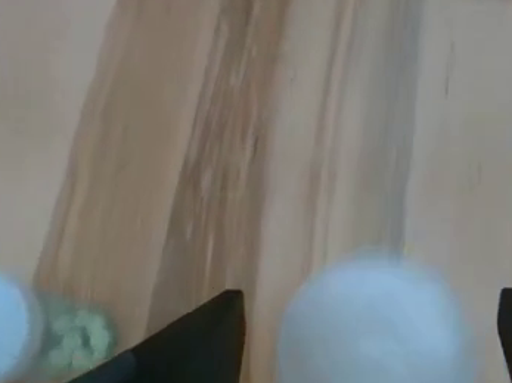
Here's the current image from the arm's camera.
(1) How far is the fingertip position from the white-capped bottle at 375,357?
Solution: approximately 0.5 inches
